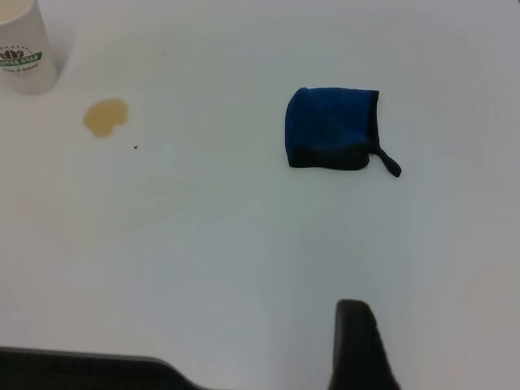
Q: the depth at the stain?
Options: 14 inches | 25 inches
A: 25 inches
Q: Estimate the camera's range to the rag.
Options: 6 inches | 3 inches | 24 inches | 12 inches
A: 24 inches
